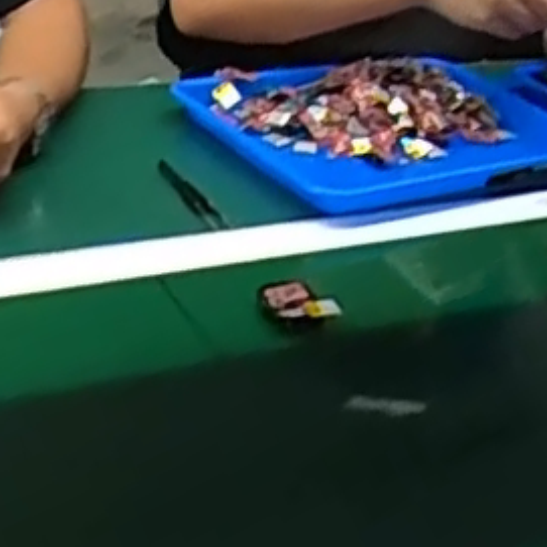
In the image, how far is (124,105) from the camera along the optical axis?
99.1cm

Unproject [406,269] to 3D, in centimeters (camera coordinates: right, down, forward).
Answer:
(13.3, -0.4, 116.4)

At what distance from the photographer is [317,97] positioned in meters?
1.043

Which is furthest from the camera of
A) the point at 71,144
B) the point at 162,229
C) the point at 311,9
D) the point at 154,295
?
the point at 311,9

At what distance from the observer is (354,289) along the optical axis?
121.1 cm

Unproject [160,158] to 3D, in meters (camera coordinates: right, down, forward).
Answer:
(-0.090, -0.092, 0.936)

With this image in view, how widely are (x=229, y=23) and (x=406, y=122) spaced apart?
7.82 inches

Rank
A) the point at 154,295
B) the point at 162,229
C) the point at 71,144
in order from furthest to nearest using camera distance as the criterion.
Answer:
the point at 71,144 → the point at 162,229 → the point at 154,295

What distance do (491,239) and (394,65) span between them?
19.2 cm

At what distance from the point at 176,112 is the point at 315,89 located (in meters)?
0.140

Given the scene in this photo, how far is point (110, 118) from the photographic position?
98.0 cm

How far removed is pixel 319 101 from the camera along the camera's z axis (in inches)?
40.83

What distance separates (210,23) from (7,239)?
35.7 centimetres

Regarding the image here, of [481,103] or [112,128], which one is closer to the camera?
[112,128]

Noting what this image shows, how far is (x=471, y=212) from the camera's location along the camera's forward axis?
946 mm

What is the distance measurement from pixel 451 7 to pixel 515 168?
0.500ft

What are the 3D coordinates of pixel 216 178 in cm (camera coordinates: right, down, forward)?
(-4.5, -7.6, 93.1)

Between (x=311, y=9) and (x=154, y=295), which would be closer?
(x=154, y=295)

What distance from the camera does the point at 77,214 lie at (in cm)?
87.3

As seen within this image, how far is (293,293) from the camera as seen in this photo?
30.22 inches

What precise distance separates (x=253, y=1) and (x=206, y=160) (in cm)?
21.2

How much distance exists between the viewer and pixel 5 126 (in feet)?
2.567

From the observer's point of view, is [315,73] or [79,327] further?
[315,73]
